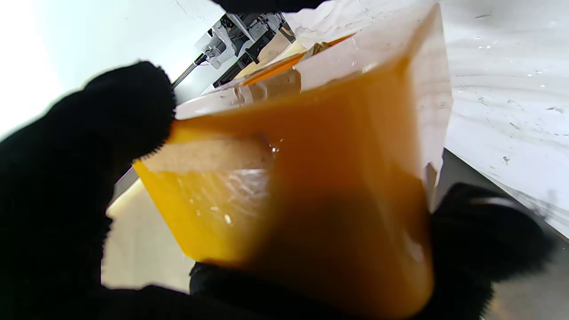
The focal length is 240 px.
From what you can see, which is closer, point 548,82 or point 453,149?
point 548,82

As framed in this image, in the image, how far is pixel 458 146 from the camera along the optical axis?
0.479m

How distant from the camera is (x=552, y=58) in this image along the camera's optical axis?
207 millimetres

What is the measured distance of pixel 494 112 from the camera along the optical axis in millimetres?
320

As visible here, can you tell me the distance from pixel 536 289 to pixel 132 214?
117.4 cm

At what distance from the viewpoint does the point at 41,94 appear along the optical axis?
1.037m

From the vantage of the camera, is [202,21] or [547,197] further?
[202,21]

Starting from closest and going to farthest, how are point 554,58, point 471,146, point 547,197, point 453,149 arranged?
1. point 554,58
2. point 547,197
3. point 471,146
4. point 453,149

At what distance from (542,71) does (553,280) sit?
0.369m

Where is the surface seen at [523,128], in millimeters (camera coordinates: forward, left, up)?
(296, -300, 45)

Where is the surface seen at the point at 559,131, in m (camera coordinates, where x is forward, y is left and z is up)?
(0.254, -0.299, 0.035)

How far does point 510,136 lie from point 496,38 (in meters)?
0.156

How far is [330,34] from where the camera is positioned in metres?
0.609

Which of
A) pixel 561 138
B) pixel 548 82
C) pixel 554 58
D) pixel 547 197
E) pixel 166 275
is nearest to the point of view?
pixel 554 58

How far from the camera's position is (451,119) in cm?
42.3

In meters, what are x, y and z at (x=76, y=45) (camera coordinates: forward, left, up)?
(0.967, 0.832, 0.481)

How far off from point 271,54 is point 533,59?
0.892 m

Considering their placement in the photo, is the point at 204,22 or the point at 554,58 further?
the point at 204,22

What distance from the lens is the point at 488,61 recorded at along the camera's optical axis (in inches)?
10.61

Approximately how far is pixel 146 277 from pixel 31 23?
3.345ft

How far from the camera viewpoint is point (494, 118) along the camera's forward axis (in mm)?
330

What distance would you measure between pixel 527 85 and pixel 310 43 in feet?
2.166

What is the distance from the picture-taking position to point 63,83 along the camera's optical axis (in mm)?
1040
